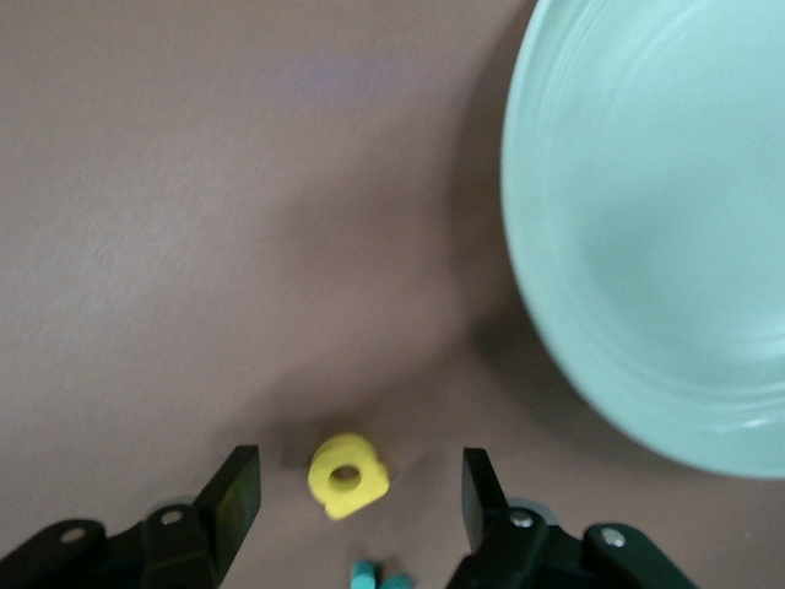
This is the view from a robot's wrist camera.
- How far apart sideways are the gripper tips and the blue plate located at x=644, y=150, and in what direction? Give it in cm. Leave out the unit. Use signs: + is right.
= 9.2
- Looking through the wrist camera, do I go up or down to face the blue plate located at x=644, y=150 head-on?
= up
